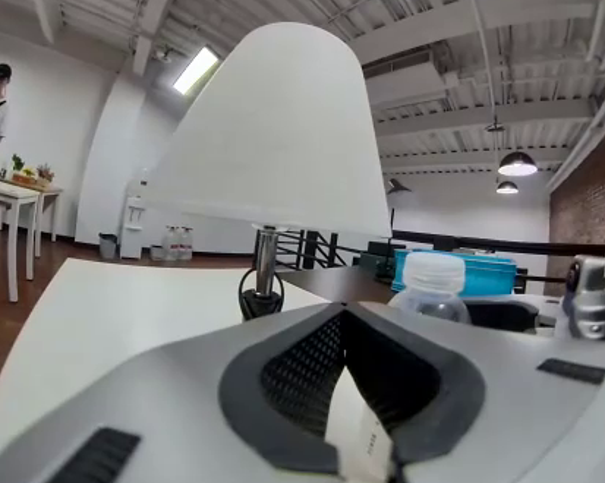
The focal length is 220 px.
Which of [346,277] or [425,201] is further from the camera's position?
[425,201]

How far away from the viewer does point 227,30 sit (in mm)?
1829

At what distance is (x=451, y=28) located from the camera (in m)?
1.039

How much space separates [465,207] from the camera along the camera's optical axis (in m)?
4.223

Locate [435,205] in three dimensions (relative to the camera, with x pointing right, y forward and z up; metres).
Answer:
(3.168, 4.647, 0.773)

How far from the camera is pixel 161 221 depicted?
3371mm

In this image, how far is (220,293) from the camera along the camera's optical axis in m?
0.566

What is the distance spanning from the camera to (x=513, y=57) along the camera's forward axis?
1160 millimetres

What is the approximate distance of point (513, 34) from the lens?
916 millimetres

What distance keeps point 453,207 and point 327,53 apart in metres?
5.522

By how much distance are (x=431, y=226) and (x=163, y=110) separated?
5.916 meters

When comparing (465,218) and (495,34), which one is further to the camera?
(465,218)

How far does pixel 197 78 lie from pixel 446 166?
5010 mm

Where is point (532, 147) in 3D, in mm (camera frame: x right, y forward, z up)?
(4629, 2760, 1710)

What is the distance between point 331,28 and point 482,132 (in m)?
3.255

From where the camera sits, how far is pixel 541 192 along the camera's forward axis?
121.18 inches

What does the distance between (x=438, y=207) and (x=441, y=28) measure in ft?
13.811

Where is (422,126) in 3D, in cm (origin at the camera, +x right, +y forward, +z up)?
(198.7, 300.6, 188.3)

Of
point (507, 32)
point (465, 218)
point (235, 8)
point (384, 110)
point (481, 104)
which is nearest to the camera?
point (507, 32)

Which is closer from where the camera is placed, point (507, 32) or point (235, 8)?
point (507, 32)

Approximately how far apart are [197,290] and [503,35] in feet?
9.875

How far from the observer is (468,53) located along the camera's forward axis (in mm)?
1413

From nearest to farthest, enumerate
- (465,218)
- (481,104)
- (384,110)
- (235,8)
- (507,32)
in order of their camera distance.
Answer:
1. (507,32)
2. (235,8)
3. (481,104)
4. (384,110)
5. (465,218)
